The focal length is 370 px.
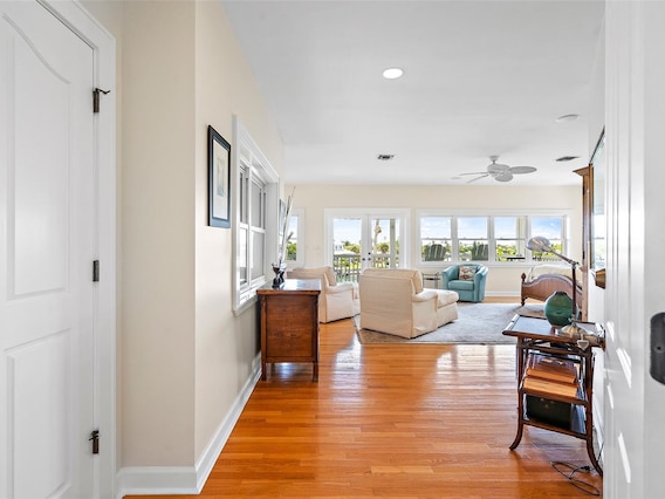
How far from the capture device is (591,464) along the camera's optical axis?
199 centimetres

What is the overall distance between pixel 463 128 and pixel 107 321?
13.9 ft

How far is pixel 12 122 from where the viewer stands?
1.19 metres

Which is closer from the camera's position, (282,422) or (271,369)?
(282,422)

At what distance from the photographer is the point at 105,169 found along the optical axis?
1.63 m

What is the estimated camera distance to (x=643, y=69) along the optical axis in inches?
20.7

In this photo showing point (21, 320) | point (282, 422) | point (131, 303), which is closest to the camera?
point (21, 320)

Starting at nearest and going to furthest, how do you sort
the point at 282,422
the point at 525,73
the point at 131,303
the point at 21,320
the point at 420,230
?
1. the point at 21,320
2. the point at 131,303
3. the point at 282,422
4. the point at 525,73
5. the point at 420,230

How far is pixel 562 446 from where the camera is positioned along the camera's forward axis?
2197 mm

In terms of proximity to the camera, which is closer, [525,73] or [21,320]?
[21,320]

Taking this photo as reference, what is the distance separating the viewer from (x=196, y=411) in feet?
5.92

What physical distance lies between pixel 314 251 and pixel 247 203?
542 cm

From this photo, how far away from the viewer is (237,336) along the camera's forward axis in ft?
8.57

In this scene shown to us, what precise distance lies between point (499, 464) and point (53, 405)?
2.14m

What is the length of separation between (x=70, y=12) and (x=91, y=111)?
1.17 ft

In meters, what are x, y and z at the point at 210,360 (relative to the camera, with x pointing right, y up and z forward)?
(-0.67, -0.60, 2.01)

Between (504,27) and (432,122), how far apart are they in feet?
6.11

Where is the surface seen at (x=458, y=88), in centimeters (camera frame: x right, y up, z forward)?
(115, 147, 335)

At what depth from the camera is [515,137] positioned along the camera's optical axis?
4851mm

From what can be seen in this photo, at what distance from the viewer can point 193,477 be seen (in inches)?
70.1

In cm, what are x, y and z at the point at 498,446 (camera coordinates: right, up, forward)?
(98, -117, 218)

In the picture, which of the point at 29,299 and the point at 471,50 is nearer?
the point at 29,299

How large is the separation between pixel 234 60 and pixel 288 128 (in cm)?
196
